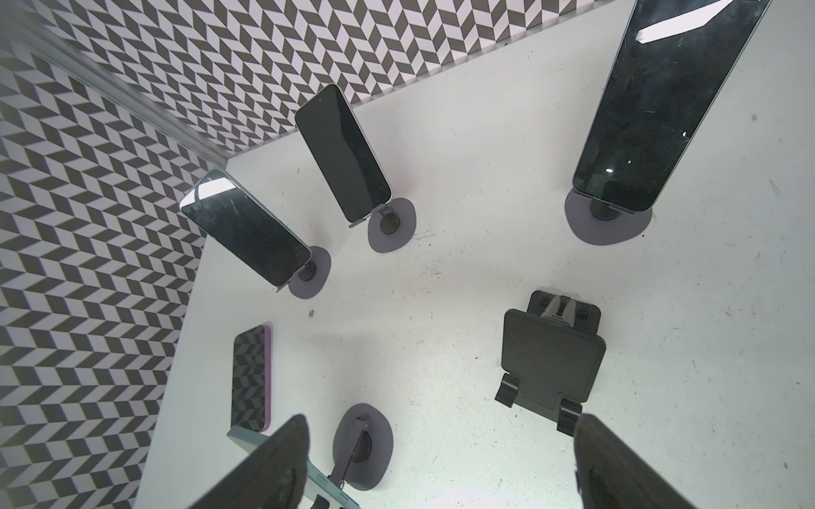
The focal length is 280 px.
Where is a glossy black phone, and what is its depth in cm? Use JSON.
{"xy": [669, 73], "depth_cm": 19.6}
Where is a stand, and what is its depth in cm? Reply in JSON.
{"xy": [553, 350], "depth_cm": 20.5}
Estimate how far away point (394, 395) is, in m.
0.353
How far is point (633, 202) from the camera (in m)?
0.249
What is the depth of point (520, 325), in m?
0.208
